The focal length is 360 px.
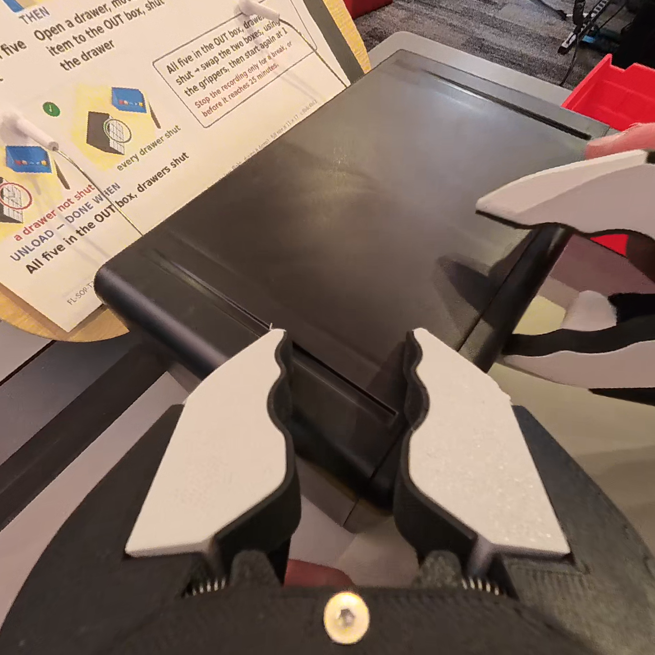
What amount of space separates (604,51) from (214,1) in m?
2.934

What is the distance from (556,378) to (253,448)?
15.3 centimetres

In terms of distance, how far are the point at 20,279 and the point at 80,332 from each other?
34 mm

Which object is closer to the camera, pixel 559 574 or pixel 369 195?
pixel 559 574

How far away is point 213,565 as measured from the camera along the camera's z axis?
0.197 feet

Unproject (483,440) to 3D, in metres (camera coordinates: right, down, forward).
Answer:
(0.035, 0.026, 0.077)

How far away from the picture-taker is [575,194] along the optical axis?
0.131 meters

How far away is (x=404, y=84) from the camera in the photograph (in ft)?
0.804

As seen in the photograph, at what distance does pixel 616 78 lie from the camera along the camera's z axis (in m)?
0.505

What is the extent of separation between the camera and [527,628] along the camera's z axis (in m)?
0.042

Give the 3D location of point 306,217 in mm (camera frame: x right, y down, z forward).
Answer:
(-9, -51, 182)

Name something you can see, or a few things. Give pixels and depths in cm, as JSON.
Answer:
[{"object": "grey table", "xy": [618, 472], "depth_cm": 31.1}, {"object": "red bin", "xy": [647, 92], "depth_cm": 49.4}, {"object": "printed instruction sheet", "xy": [103, 74], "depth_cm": 22.1}, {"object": "black cabinet", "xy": [361, 176], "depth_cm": 19.8}, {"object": "dark mat", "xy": [10, 420], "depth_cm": 35.2}]

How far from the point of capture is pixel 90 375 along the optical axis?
0.376 m

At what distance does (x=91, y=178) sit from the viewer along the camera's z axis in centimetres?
21.2

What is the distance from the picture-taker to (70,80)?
0.693 ft

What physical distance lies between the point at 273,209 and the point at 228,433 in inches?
5.11

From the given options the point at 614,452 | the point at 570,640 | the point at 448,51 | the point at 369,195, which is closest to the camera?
the point at 570,640

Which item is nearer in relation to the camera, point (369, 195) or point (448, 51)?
point (369, 195)
